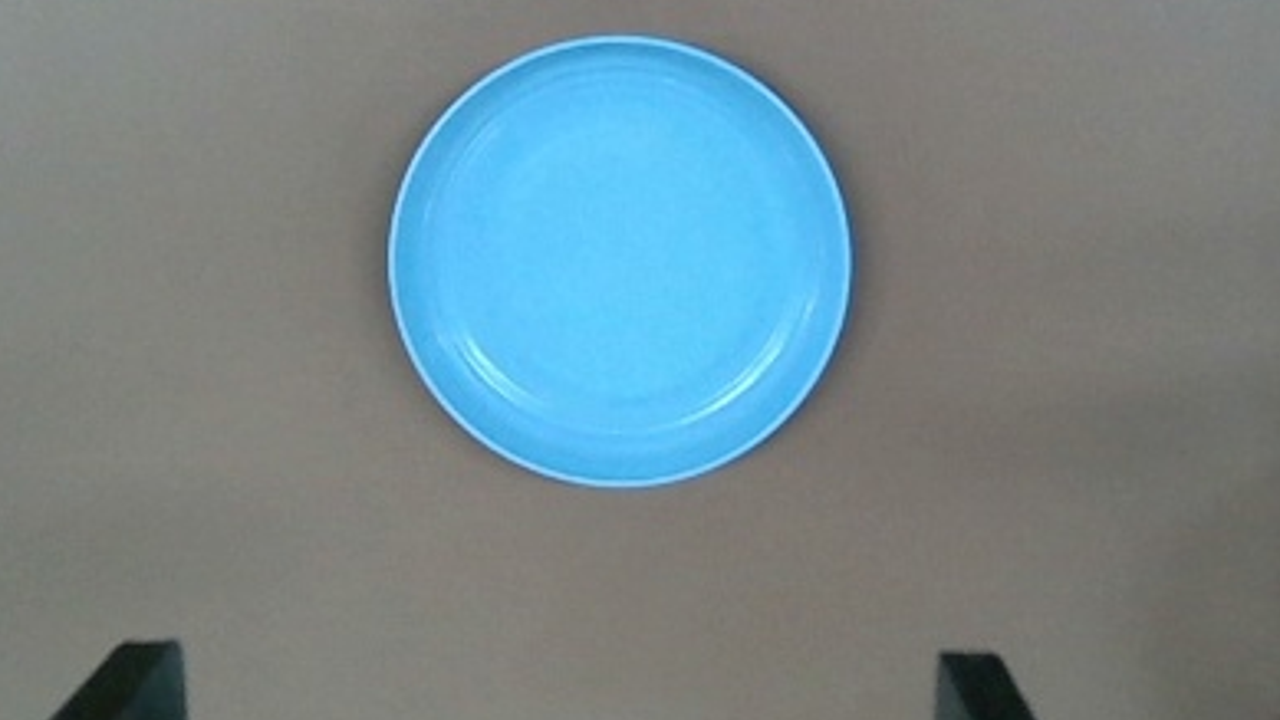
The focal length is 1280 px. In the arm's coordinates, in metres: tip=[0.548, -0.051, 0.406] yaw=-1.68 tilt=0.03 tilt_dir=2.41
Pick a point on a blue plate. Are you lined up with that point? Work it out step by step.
Blue plate: at (623, 244)
Spot straight below the gripper: (640, 225)
Error right in the picture ≈ -0.008 m
Error up in the picture ≈ -0.009 m
Picture right, in the arm's axes = (cos(yaw), sin(yaw)) = (cos(-1.68), sin(-1.68)) = (-0.109, -0.994)
Picture up, in the arm's axes = (-sin(yaw), cos(yaw)) = (0.994, -0.109)
Move = error right · picture right + error up · picture up = -0.008 · (-0.109, -0.994) + (-0.009) · (0.994, -0.109) = (-0.008, 0.009) m
New position = tip + move = (0.548, -0.051) + (-0.008, 0.009) = (0.540, -0.042) m
Distance to move = √((-0.008)² + 0.009²) = 0.012 m
Lined up (within 0.02 m)? 0.012 < 0.02, so yes
